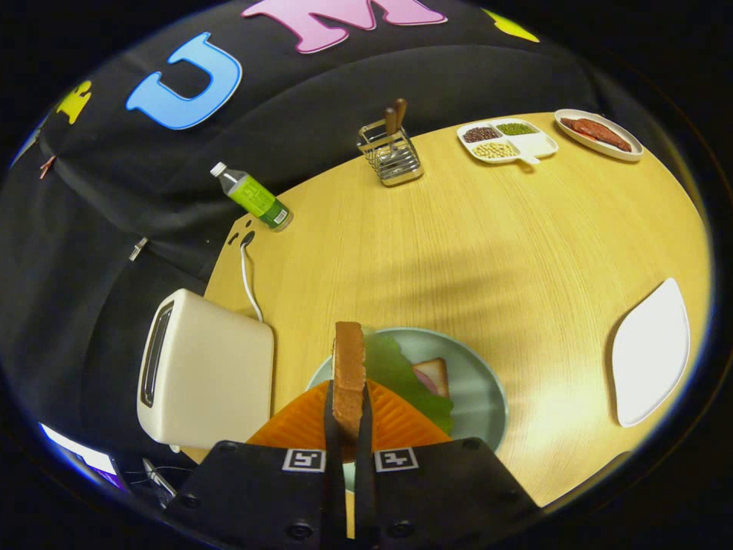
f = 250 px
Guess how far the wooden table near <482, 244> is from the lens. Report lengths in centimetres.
27.8 cm.

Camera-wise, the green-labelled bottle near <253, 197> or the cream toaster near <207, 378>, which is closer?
The cream toaster.

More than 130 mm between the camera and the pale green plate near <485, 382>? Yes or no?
Yes.

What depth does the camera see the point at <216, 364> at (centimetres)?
22.2 cm.

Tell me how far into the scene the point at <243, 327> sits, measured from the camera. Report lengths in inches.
10.9 in.

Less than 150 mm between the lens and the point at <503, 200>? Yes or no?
No.

